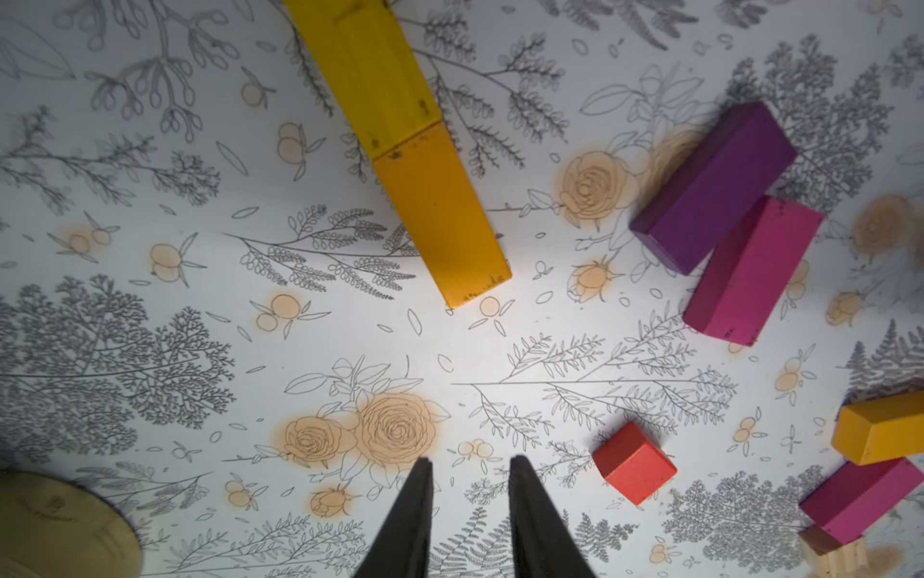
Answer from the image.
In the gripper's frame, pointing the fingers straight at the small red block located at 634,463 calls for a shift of 3.4 in to the right and 2.5 in down.
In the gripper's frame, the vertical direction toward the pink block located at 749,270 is up.
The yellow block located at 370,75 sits 4.7 in from the gripper's fingertips.
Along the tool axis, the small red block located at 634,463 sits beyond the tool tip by 1.9 in.
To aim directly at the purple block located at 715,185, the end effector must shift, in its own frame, up.
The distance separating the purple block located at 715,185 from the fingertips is 5.3 in.
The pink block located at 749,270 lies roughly 5.6 in from the fingertips.
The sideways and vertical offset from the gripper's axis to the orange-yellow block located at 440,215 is 0.4 in to the left and 2.2 in up.
